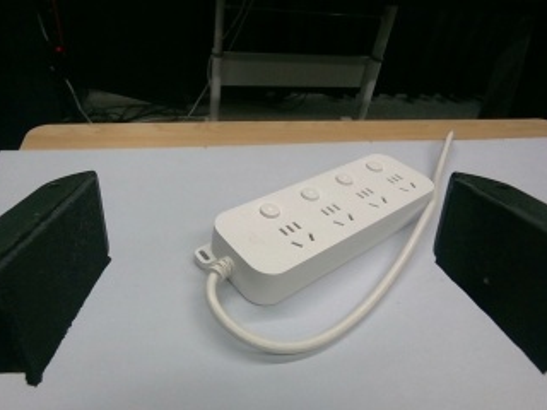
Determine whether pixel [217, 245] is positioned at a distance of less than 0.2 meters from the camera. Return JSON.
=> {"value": false}
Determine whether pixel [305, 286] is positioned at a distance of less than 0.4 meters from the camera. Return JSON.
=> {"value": true}
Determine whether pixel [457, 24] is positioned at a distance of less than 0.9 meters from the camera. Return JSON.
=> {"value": false}
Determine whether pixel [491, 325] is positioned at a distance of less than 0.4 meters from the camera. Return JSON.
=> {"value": true}
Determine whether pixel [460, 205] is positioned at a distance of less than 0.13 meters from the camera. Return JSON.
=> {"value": true}
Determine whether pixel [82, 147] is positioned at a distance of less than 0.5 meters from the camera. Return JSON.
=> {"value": true}
